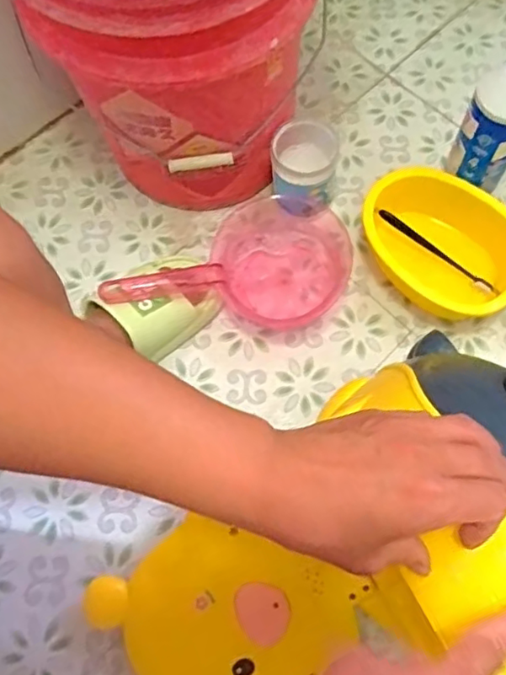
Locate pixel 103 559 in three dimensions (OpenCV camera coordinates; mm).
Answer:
(-164, 244, 689)

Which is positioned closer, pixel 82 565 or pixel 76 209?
pixel 82 565

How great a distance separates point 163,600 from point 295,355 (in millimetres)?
309

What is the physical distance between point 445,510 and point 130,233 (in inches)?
25.32

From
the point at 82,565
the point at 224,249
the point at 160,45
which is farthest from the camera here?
the point at 224,249

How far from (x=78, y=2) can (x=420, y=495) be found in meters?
0.459

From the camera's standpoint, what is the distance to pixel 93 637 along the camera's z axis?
674mm

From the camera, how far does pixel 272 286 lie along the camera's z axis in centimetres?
77.2

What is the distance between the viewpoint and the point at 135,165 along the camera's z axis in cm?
74.2

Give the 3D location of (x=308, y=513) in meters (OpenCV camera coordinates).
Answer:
(0.026, 0.081, 0.280)

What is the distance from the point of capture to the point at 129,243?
81.9cm

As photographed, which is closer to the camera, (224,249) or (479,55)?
(224,249)

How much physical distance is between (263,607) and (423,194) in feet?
1.668

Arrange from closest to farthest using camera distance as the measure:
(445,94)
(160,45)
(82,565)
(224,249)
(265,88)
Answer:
1. (160,45)
2. (265,88)
3. (82,565)
4. (224,249)
5. (445,94)

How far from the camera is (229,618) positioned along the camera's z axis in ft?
1.966

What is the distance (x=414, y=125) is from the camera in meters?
0.847

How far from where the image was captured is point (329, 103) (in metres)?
0.871

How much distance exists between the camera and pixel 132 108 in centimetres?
60.1

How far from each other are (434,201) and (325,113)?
24.7 centimetres

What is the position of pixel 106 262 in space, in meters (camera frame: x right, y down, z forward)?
(-0.200, -0.105, 0.812)

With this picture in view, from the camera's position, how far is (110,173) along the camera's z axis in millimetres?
850

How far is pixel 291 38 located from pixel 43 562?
2.061ft
